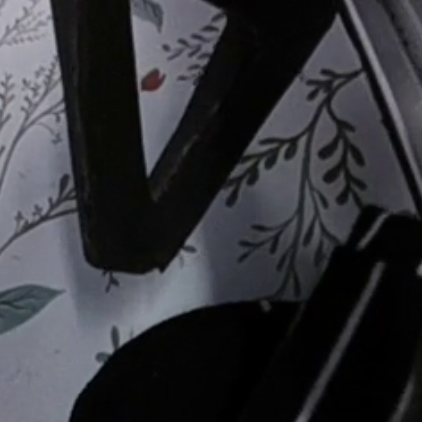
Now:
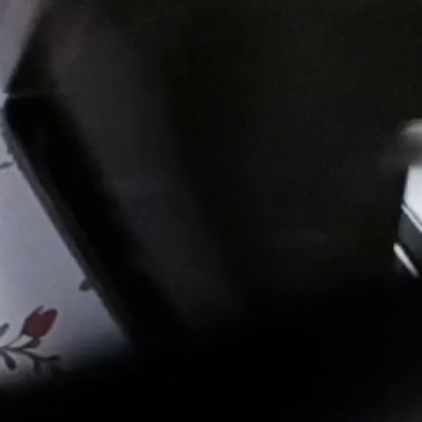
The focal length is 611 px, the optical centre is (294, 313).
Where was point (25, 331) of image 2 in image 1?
hidden
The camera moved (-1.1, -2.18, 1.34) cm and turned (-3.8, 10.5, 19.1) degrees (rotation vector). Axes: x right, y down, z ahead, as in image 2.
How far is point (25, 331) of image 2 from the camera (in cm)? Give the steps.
Same point in image 1: hidden, so can't triangulate
Depth by eye: about 11.7 cm
